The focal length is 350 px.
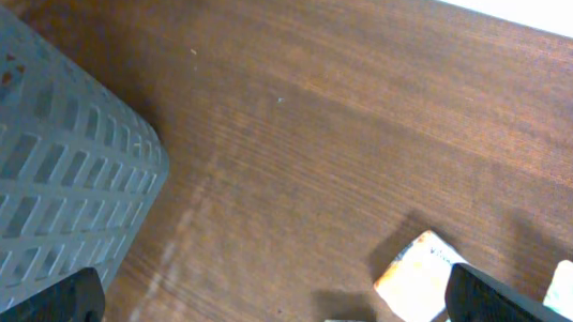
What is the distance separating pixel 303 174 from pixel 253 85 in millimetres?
122

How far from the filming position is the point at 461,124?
14.37 inches

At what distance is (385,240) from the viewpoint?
0.354 m

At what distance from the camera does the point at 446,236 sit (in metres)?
0.346

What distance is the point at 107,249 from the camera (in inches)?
12.23

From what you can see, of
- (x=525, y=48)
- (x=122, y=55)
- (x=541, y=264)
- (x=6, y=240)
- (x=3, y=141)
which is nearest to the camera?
(x=3, y=141)

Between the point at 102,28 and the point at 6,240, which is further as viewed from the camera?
the point at 102,28

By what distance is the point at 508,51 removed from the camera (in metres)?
0.372

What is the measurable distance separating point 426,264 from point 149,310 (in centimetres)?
29.0

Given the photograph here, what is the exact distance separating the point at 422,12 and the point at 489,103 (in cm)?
12.6

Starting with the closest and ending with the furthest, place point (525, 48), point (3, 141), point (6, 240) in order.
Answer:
point (3, 141)
point (6, 240)
point (525, 48)

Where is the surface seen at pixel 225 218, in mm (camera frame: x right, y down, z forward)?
(-67, 63, 380)

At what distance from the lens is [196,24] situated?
43.4 cm

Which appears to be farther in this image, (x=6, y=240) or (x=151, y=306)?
(x=151, y=306)

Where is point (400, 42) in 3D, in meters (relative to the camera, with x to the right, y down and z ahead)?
(0.126, -0.133, 0.391)

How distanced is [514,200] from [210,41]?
377 mm

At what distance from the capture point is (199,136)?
1.324 ft

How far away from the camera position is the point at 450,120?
36.7 cm

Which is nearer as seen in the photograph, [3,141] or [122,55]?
[3,141]

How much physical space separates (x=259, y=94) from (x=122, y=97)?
0.176 m

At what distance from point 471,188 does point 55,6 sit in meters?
0.576

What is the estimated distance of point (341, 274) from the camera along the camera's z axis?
0.353m

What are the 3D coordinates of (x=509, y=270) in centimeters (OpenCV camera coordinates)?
(21.2, 10.4, 33.3)
